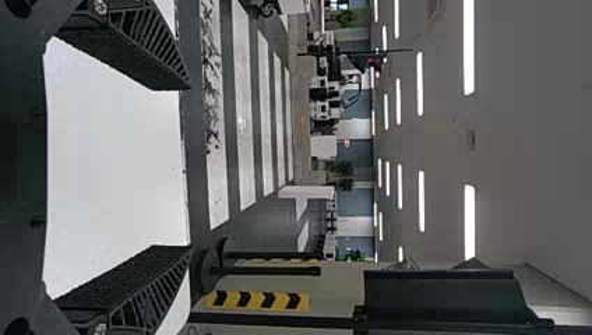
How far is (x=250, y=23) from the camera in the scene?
3700 millimetres

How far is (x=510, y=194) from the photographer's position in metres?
2.954

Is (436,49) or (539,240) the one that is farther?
(436,49)

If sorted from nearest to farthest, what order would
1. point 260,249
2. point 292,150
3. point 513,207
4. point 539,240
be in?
point 539,240, point 513,207, point 260,249, point 292,150

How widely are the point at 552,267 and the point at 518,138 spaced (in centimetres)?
113.6

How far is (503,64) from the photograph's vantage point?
302.4 centimetres

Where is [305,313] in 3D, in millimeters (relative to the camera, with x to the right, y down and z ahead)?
(32, 1071, 2195)

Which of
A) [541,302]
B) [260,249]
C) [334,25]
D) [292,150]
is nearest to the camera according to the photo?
[541,302]

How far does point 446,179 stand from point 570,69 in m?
2.802

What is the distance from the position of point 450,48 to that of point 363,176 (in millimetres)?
8210

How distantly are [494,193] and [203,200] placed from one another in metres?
2.984

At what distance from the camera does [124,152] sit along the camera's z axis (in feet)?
1.530

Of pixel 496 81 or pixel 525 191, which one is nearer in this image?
pixel 525 191

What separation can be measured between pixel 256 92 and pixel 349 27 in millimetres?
9897

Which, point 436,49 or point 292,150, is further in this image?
point 292,150

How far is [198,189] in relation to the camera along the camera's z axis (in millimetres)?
2277

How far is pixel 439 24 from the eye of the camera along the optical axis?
195.12 inches

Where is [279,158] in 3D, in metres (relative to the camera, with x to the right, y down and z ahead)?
(-0.352, -0.132, 5.149)

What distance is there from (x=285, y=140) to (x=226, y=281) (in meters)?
3.467

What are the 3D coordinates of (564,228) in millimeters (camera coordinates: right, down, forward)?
(1957, 460, 2228)

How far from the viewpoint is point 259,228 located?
150.76 inches

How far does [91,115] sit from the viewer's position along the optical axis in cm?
40.6

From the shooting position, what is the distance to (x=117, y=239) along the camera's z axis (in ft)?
1.461
